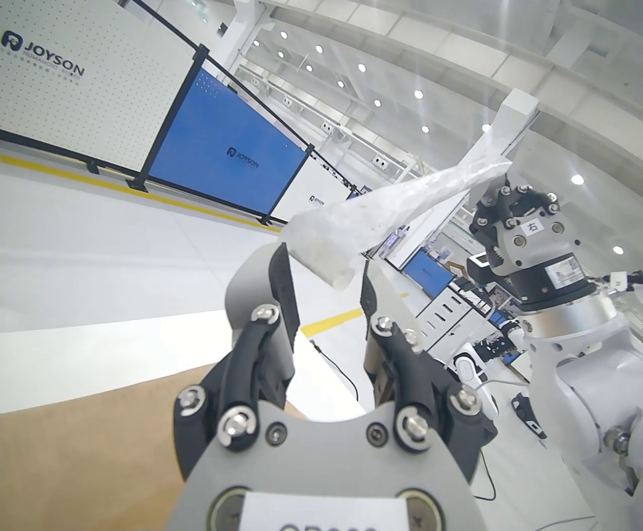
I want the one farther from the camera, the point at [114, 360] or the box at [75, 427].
the point at [114, 360]
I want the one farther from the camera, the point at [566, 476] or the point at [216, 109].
the point at [566, 476]
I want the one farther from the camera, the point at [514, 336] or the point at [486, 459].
the point at [486, 459]
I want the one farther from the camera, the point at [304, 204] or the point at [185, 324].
the point at [304, 204]
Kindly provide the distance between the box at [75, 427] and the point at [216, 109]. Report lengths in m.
2.33 meters
